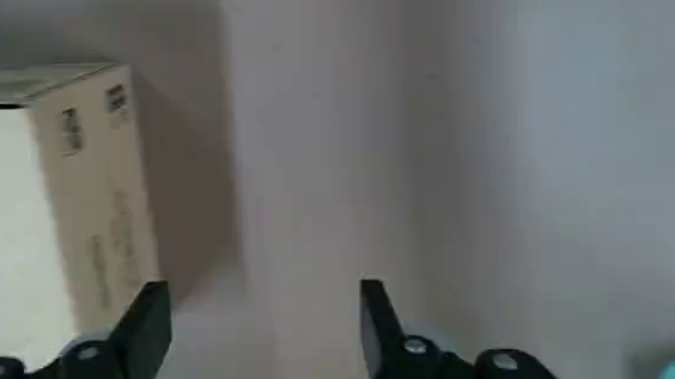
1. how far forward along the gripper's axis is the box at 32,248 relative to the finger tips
Looks like 8.6 in.
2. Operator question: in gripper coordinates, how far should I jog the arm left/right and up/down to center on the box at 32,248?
Move 8.2 in to the left and 2.7 in down.
